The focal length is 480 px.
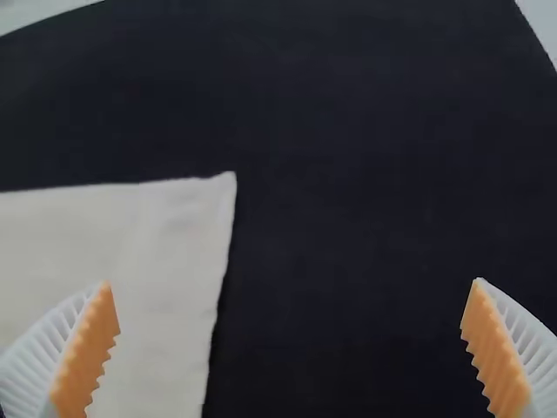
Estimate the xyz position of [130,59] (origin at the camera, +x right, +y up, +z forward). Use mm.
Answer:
(-203, 210, 568)

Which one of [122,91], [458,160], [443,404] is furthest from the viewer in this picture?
[122,91]

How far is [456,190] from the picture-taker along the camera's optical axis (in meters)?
0.356

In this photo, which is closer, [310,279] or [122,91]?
[310,279]

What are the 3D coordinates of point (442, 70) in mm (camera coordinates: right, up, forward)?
(164, 154, 453)

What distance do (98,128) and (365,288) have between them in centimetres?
34.0

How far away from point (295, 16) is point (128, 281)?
0.398 metres

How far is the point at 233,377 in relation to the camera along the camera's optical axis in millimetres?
291

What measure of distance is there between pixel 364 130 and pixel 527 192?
15.6 cm

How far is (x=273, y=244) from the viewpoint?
0.352 meters

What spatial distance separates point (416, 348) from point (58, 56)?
0.655 metres

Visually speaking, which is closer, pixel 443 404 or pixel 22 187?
pixel 443 404

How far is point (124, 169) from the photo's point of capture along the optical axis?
0.432 metres

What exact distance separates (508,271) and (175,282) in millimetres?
241

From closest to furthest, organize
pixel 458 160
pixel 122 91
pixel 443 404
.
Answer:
pixel 443 404 → pixel 458 160 → pixel 122 91

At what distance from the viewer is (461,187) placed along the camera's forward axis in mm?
356

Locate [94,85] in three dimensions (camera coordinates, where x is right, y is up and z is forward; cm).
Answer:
(-24.2, 17.0, 54.4)

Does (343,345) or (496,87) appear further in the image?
(496,87)

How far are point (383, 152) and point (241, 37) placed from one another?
0.267 metres

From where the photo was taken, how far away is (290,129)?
1.403 feet

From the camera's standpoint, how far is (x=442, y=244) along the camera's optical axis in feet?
1.074

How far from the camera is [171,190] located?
0.401 m

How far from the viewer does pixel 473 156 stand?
1.227ft
